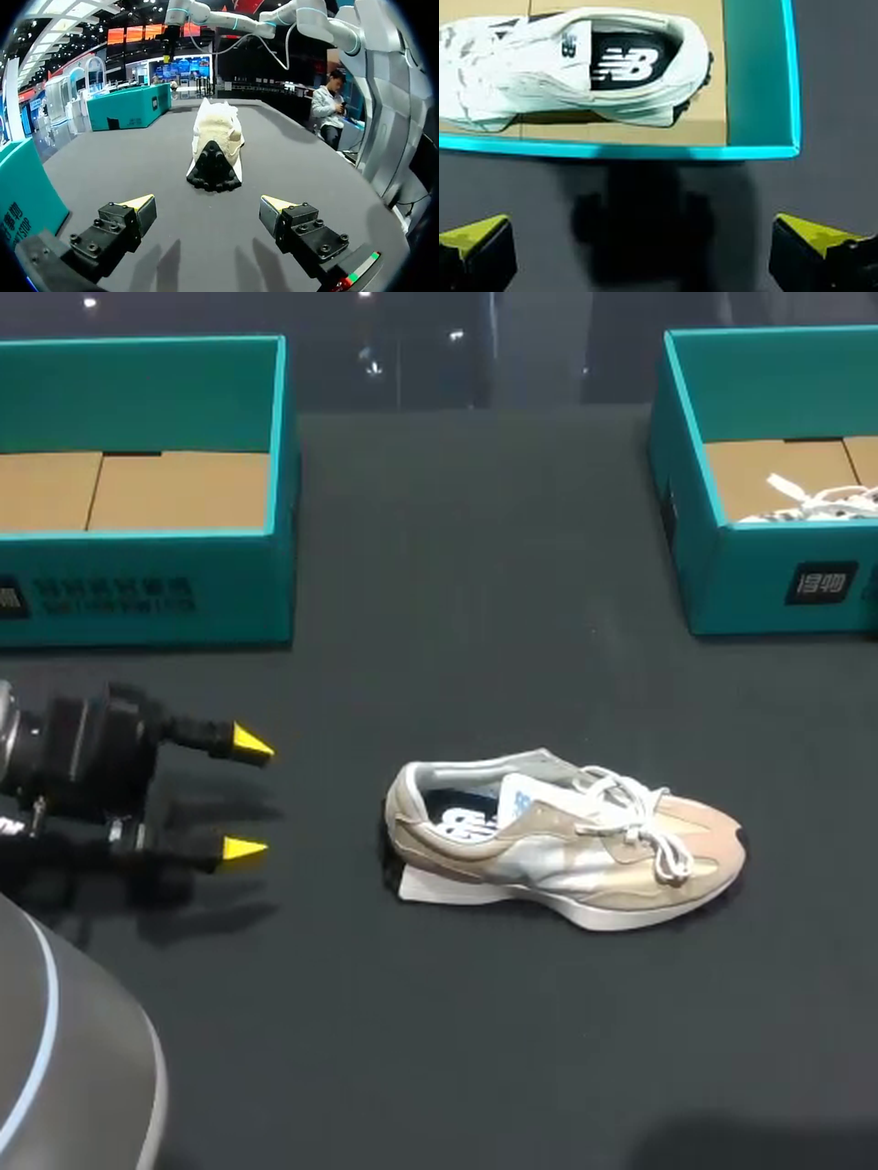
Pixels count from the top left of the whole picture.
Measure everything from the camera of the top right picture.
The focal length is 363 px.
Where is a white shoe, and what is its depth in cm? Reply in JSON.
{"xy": [552, 62], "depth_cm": 25.8}
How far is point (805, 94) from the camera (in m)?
0.39
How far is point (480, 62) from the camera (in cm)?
26.7
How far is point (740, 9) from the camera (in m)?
0.33
